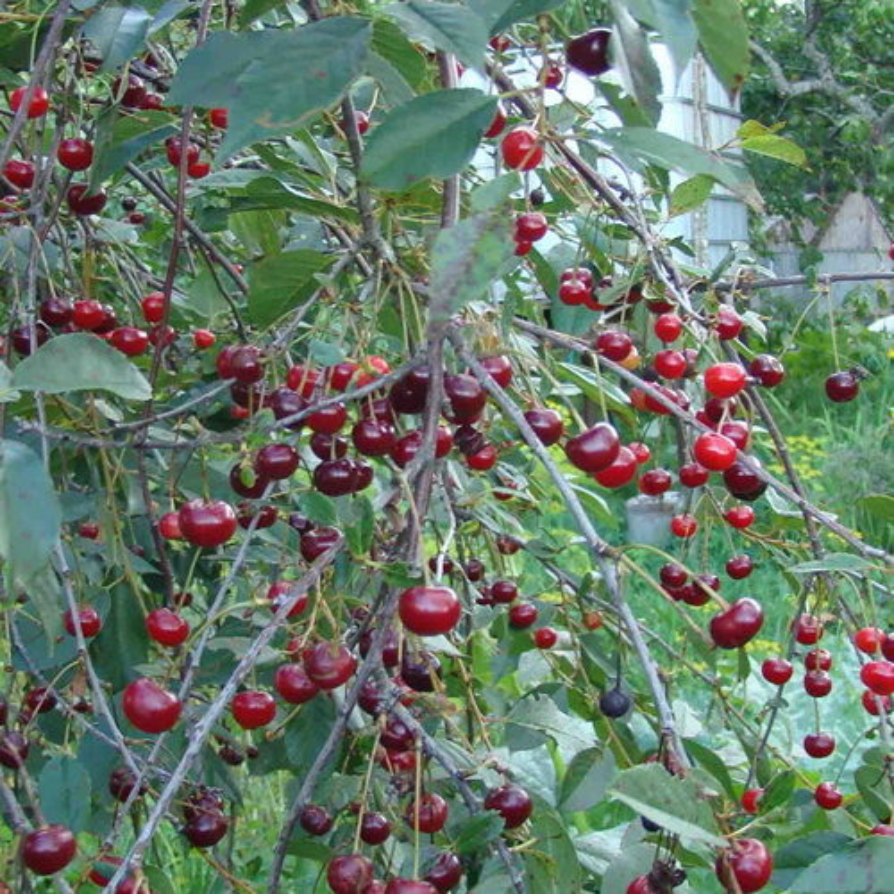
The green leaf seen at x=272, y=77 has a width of 0.04 m.
